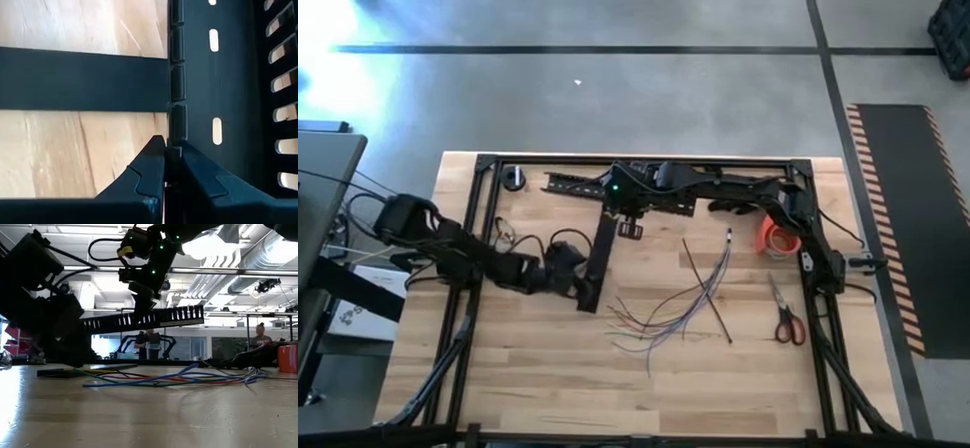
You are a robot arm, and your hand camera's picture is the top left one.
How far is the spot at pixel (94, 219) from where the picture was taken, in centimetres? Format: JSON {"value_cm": 3.5}
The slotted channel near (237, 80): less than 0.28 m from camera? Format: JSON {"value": true}
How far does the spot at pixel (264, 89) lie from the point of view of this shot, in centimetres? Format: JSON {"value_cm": 15.1}
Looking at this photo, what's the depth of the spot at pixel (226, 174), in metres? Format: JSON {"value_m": 0.071}
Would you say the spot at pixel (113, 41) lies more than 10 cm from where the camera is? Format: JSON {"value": true}
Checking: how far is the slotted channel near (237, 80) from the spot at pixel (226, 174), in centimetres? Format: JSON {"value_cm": 9.3}
